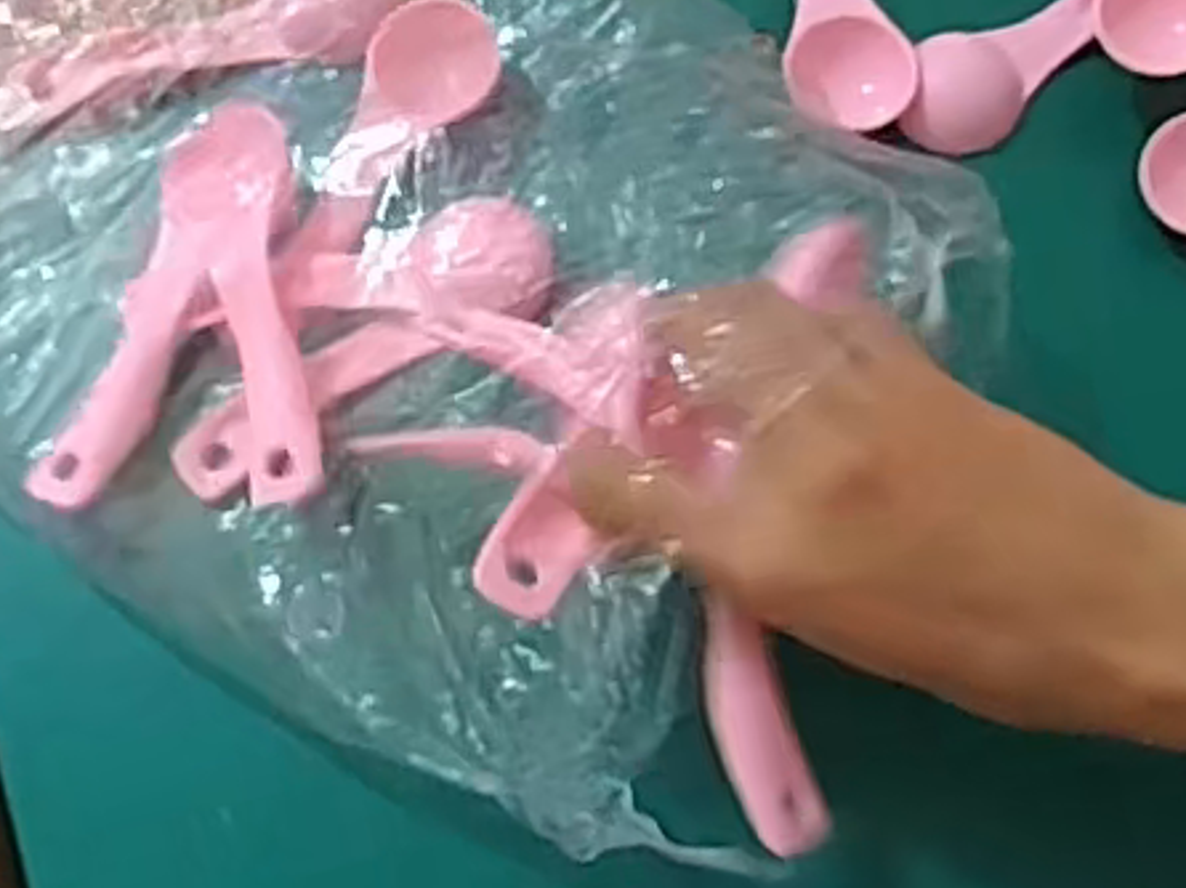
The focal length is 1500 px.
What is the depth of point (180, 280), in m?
0.383
